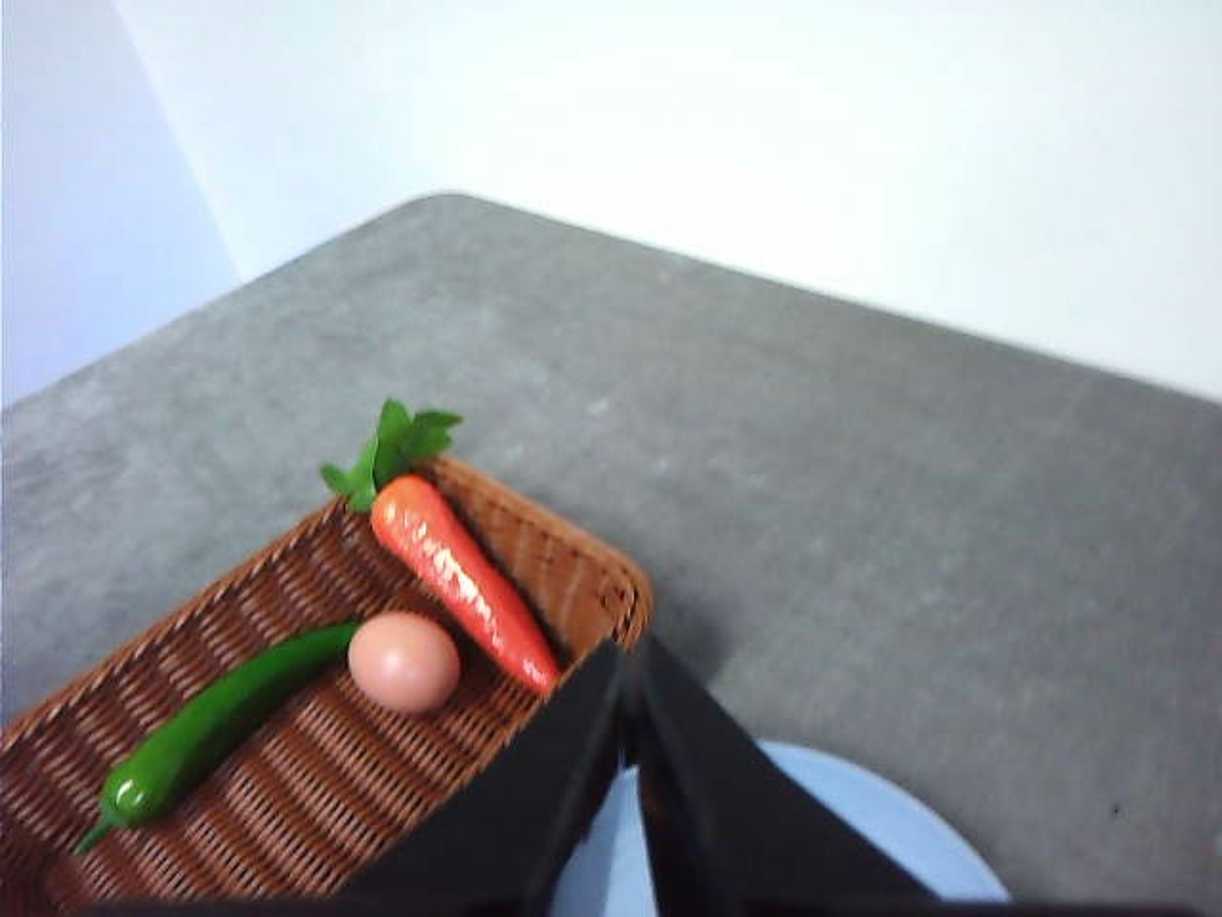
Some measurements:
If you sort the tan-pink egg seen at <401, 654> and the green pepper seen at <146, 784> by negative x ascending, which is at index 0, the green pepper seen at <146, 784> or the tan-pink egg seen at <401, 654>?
The tan-pink egg.
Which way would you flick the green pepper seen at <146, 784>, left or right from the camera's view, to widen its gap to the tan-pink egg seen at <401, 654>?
Left.
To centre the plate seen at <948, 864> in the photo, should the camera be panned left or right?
Right.
